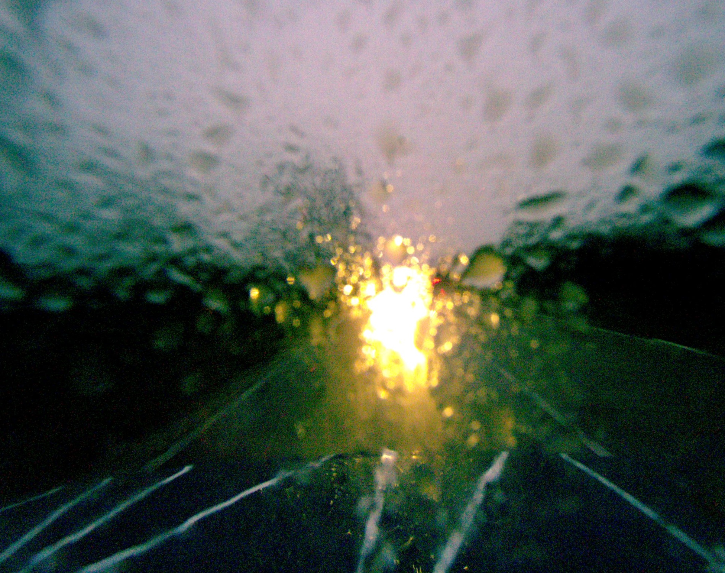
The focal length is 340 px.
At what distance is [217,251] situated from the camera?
1094cm

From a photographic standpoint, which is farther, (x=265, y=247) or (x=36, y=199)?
(x=265, y=247)

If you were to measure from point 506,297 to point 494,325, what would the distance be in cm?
1541

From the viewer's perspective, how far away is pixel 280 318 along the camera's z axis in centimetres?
1688

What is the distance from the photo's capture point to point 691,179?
44.4 feet

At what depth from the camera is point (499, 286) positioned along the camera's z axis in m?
31.0

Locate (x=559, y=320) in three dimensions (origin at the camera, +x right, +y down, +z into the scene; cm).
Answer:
(700, 123, 1141)

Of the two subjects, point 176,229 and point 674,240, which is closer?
point 176,229

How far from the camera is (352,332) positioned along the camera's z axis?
11.0 meters

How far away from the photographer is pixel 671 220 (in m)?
12.8

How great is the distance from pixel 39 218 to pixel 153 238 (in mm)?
2620

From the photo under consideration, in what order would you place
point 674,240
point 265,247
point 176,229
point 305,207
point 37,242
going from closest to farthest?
point 37,242, point 176,229, point 674,240, point 265,247, point 305,207

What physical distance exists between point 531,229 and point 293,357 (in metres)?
29.8

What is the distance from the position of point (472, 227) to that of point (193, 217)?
990 cm

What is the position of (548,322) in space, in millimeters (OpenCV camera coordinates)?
(6334, 1233, 11008)

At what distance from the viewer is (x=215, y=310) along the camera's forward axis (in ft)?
42.5

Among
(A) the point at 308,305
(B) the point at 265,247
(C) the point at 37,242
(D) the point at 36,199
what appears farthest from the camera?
(A) the point at 308,305

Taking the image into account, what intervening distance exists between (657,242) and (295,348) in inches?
554

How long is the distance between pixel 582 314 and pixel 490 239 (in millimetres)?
13906

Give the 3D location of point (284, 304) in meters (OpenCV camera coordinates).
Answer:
(-3.98, 0.96, 18.07)

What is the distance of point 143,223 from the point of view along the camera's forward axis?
30.4 feet

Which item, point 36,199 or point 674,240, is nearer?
point 36,199

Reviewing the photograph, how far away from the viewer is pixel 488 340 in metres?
8.60
